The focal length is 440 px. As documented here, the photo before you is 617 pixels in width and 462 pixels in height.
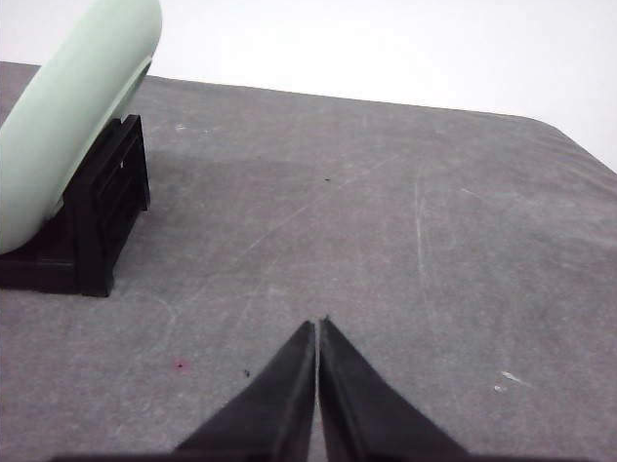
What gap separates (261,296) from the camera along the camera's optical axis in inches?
11.76

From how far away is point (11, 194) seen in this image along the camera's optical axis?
206mm

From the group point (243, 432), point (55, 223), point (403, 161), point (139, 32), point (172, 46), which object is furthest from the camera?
point (172, 46)

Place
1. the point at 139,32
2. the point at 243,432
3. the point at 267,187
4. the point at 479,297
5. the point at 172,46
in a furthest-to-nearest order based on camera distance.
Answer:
1. the point at 172,46
2. the point at 267,187
3. the point at 479,297
4. the point at 139,32
5. the point at 243,432

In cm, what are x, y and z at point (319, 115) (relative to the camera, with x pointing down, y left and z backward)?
(-16.0, -1.6, -61.1)

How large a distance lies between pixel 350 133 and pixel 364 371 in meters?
0.51

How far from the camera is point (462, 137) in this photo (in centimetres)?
59.8

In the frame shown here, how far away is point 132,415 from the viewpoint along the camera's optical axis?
0.719 feet

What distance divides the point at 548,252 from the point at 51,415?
0.38 meters

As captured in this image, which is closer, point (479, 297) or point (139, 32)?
point (139, 32)

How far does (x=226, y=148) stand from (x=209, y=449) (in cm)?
45.5

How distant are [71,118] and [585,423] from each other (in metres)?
0.31

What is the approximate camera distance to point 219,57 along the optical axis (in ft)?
2.15

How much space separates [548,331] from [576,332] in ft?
0.07

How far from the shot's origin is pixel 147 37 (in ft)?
0.80

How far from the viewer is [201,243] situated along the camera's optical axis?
1.120 ft

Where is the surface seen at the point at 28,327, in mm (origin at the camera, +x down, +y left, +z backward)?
(56, 160, -257)

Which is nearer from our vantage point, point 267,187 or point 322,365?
point 322,365

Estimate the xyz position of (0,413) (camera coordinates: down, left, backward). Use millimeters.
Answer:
(87, 147, -212)

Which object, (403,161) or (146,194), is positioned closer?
(146,194)

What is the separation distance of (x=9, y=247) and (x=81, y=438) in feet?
0.36

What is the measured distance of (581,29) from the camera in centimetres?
61.3

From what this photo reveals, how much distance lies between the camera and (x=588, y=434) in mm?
236
